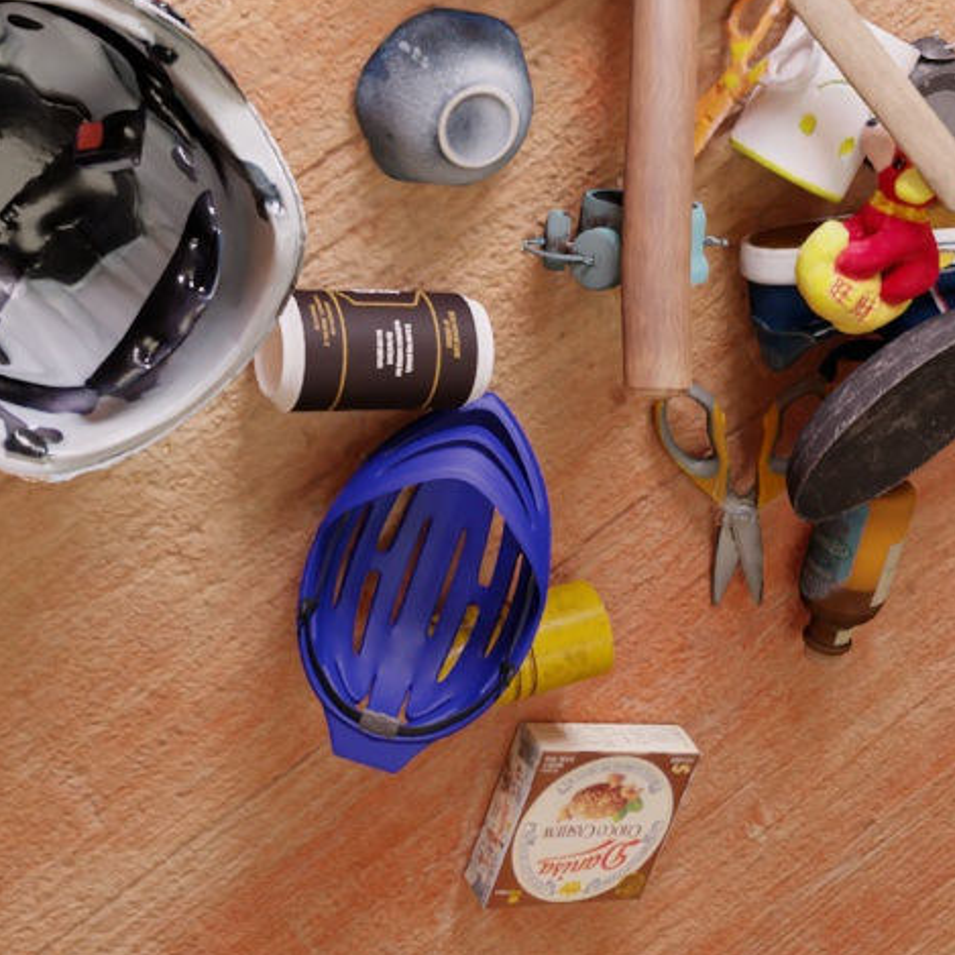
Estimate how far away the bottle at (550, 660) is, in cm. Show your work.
Endpoints: (444, 669), (611, 623)
Real span ≈ 11.8 cm
Span in pixels = √((611 - 444)² + (669 - 623)²) = 173 px
Focal length ≈ 1870 px
Depth = focal length × real span / span in pixels = 1870 × 11.8 / 173 = 127.5 cm
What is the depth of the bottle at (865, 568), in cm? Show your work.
Endpoints: (885, 493), (834, 657)
Real span ≈ 12.9 cm
Span in pixels = √((885 - 834)² + (657 - 493)²) = 172 px
Depth = focal length × real span / span in pixels = 1870 × 12.9 / 172 = 140.2 cm
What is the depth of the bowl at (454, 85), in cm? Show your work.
Endpoints: (353, 97), (533, 95)
Real span ≈ 10.3 cm
Span in pixels = √((533 - 353)² + (97 - 95)²) = 180 px
Depth = focal length × real span / span in pixels = 1870 × 10.3 / 180 = 107.0 cm
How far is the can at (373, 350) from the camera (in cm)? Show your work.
Endpoints: (253, 359), (493, 359)
Real span ≈ 14.3 cm
Span in pixels = 493 - 253 = 240 px
Depth = focal length × real span / span in pixels = 1870 × 14.3 / 240 = 111.4 cm
